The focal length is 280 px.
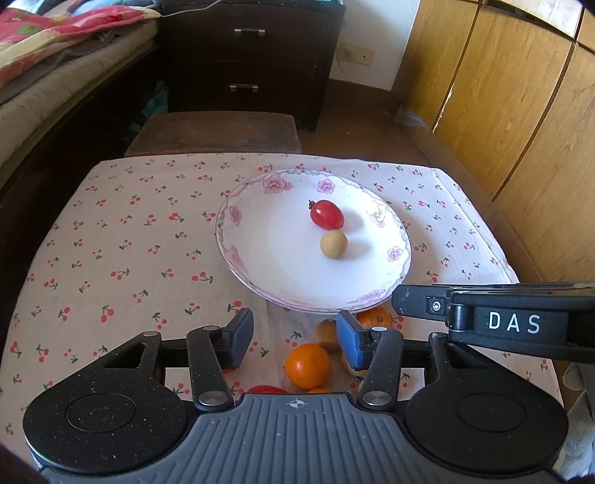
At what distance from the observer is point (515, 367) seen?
0.690ft

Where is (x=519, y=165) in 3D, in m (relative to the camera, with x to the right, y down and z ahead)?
(0.621, -0.243, 0.561)

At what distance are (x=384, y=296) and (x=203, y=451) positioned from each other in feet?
0.62

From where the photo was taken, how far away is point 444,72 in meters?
0.79

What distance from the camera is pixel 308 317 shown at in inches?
9.03

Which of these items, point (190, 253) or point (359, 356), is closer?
point (359, 356)

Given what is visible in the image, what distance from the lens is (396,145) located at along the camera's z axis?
3.390ft

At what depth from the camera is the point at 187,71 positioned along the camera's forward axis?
0.69 m

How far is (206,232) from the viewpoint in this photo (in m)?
0.27

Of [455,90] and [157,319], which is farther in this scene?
[455,90]

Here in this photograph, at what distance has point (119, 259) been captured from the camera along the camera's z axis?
9.03 inches

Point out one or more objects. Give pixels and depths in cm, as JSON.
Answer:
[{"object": "thin cotton cloth", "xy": [122, 238], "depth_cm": 24.7}, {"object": "plate", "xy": [260, 238], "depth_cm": 26.8}, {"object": "matte tan round fruit", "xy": [334, 244], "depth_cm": 25.2}, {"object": "dark wooden drawer chest", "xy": [247, 55], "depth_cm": 69.3}, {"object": "glossy red oval tomato", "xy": [326, 213], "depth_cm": 27.6}]

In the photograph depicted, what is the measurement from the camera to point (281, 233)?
27.6 cm

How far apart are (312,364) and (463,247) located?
259 millimetres

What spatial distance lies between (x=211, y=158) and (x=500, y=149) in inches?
31.22

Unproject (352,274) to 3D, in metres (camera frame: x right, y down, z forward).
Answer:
(0.052, 0.021, 0.257)

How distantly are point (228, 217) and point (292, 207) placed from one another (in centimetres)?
7.9

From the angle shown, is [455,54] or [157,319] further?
[455,54]
